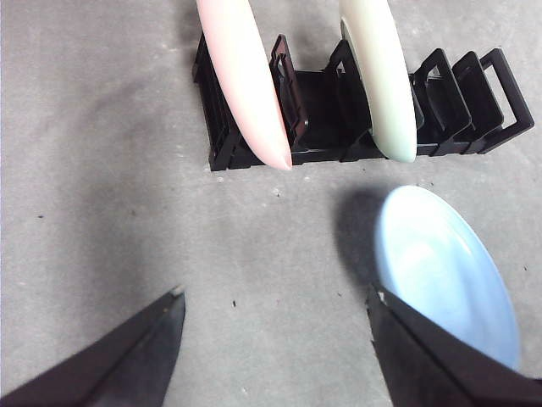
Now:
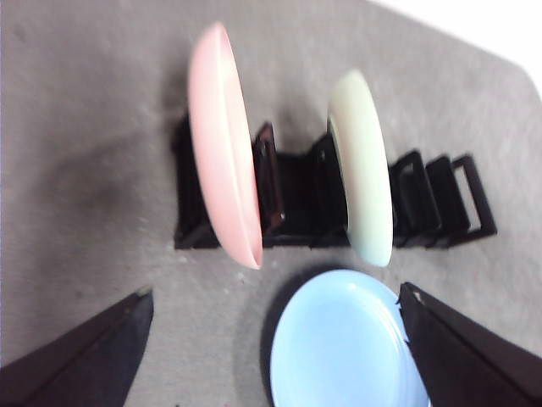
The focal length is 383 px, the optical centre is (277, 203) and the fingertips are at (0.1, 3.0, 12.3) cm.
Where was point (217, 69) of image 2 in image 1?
out of view
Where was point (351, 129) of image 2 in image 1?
[364, 26]
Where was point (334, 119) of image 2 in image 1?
[347, 19]
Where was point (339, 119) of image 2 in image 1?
[351, 17]
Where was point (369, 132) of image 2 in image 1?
[380, 23]
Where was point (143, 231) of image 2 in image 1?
[180, 156]
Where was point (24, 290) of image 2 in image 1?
[87, 212]
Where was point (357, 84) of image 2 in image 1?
out of view
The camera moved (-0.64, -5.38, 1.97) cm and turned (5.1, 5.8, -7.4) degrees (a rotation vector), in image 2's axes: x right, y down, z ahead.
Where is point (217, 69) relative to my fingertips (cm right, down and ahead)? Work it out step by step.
Same point in image 1: out of view, so can't triangulate
Depth ≈ 25.2 cm
Right of the camera = (x - centre x) * depth / focal length = (217 - 277) * 25.2 / 383 = -3.9 cm
Down from the camera = (y - centre y) * depth / focal length = (69 - 203) * 25.2 / 383 = -8.8 cm
Offset = (right, down, depth) - fingertips = (-3.9, -8.8, 25.2) - (0.1, 3.0, 12.3) = (-4.0, -11.8, 12.9) cm
Between the fingers? no
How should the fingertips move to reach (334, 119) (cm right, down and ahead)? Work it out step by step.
Same point in image 1: (347, 19)
Lens distortion: small
With the camera's turn undone = (347, 19) rotated by (-5.1, -5.8, 7.4) degrees = (326, 69)
Parallax in y = 69 - 119 = -50 px
Pixels from centre = 69 - 203 = -134 px
Depth = (focal length * move down - pixels from centre * move ahead) / parallax = (383 * (-5.38) - (-134) * 1.97) / (-50) = (-2060.54 - (-263.98)) / (-50) = -1796.56 / (-50) = 35.9 cm
Right of the camera = (x - centre x) * depth / focal length = (334 - 277) * 35.9 / 383 = 5.3 cm
Down from the camera = (y - centre y) * depth / focal length = (119 - 203) * 35.9 / 383 = -7.9 cm
Offset = (right, down, depth) - fingertips = (5.3, -7.9, 35.9) - (0.1, 3.0, 12.3) = (5.2, -10.9, 23.6) cm
Between the fingers? no
